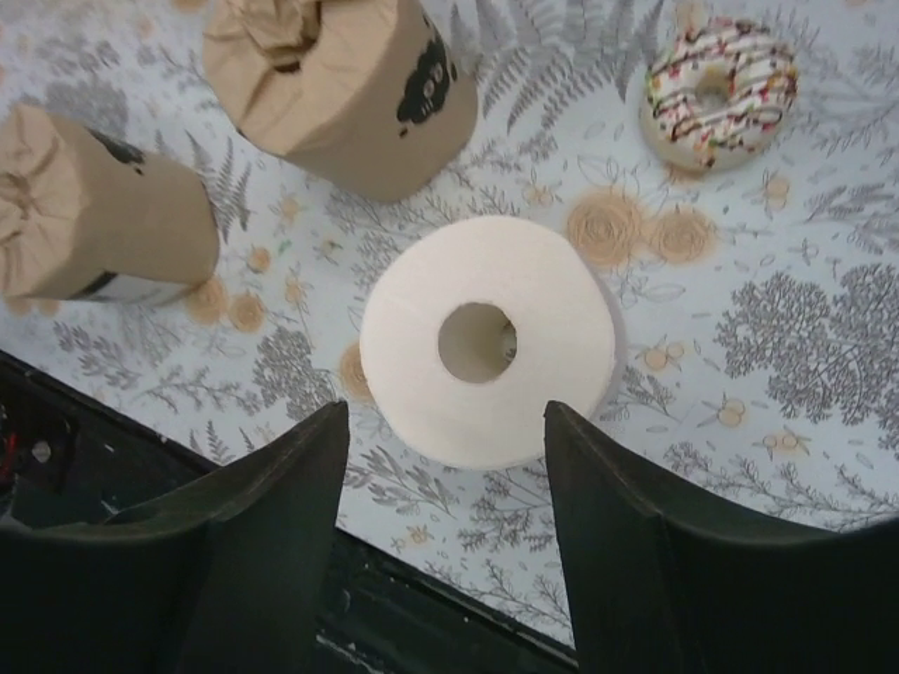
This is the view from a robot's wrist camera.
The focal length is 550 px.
The doughnut lies to the gripper's right.
The arm's lateral step to align the jaws with the plain white paper towel roll is 1.8 cm right.
